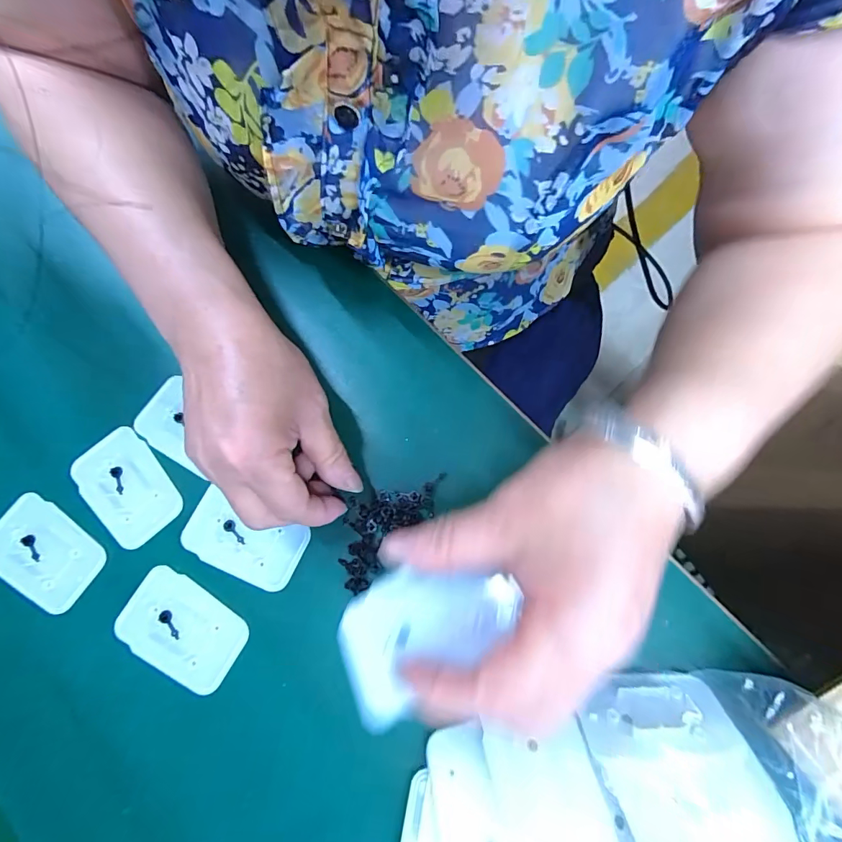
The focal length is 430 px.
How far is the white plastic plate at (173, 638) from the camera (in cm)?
24.0
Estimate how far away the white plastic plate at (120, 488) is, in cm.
25.9
